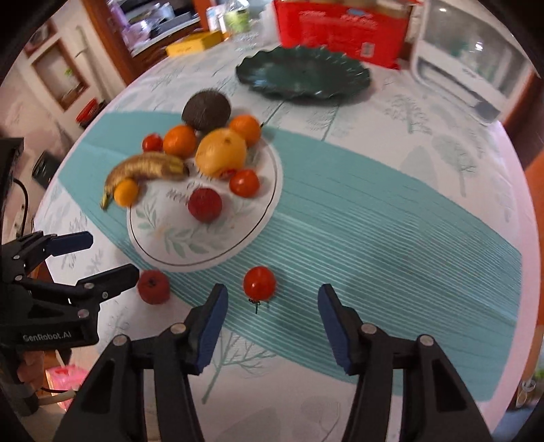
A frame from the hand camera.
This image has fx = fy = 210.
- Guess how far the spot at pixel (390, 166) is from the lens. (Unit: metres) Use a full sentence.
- From the viewpoint of this photo, the spot at pixel (390, 166) is 0.210 meters away.
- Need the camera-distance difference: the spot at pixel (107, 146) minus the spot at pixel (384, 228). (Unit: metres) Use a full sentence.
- The spot at pixel (107, 146) is farther from the camera than the spot at pixel (384, 228) by 0.108 meters.
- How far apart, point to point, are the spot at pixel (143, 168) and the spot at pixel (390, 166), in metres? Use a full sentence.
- The direct distance between the spot at pixel (143, 168) and the spot at pixel (390, 166) works out to 0.297 meters.
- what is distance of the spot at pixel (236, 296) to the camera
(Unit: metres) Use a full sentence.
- The depth at the spot at pixel (236, 296) is 0.176 meters.
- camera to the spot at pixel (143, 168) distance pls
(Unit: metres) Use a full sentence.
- The range from the camera to the spot at pixel (143, 168) is 0.209 meters.
